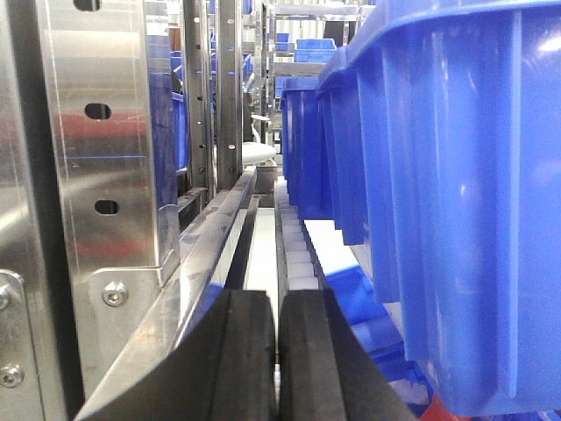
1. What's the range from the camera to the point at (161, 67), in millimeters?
228 mm
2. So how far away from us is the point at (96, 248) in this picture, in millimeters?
234 mm
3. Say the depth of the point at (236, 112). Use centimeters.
92.7 cm
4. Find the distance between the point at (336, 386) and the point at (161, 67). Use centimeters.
19.6 cm
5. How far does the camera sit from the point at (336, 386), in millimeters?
72 mm
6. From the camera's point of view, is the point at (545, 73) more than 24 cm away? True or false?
false
